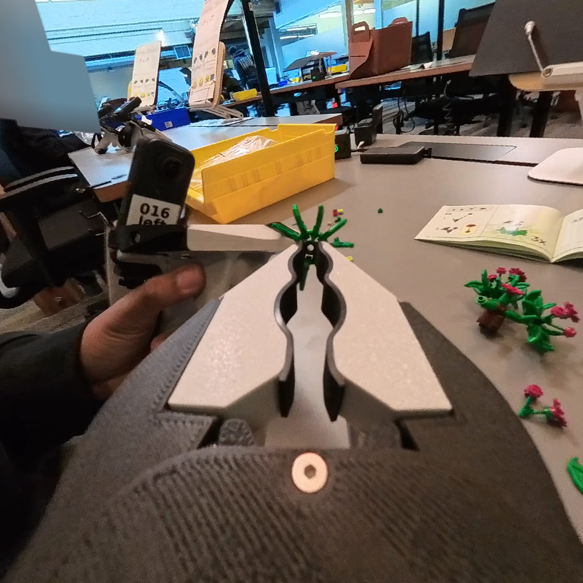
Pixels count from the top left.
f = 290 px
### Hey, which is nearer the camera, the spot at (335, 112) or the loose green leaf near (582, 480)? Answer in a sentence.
Between the spot at (335, 112) and the loose green leaf near (582, 480), the one closer to the camera is the loose green leaf near (582, 480).

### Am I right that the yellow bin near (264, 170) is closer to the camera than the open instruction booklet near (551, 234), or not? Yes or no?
no

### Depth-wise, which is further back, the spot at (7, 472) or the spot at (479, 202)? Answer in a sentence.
Of the spot at (7, 472) and the spot at (479, 202), the one with the larger depth is the spot at (479, 202).

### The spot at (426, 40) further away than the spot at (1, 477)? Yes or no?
yes

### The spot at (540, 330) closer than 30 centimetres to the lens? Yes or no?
yes

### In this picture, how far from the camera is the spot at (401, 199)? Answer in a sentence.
Along the camera's viewing axis, the spot at (401, 199) is 45.3 centimetres out.

